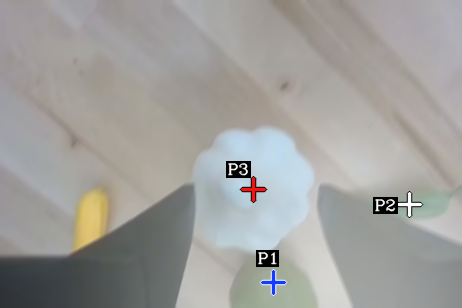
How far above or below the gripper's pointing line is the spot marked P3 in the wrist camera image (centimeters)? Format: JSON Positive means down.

{"down_cm": -0.5}

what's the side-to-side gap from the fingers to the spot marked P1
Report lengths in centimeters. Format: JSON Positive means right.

{"right_cm": 0.9}

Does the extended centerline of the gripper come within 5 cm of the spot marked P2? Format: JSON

{"answer": false}

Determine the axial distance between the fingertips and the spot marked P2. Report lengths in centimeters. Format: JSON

{"answer_cm": 3.6}

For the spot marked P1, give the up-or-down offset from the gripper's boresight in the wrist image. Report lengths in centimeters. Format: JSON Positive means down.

{"down_cm": 6.0}

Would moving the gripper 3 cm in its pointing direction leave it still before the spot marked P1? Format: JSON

{"answer": false}

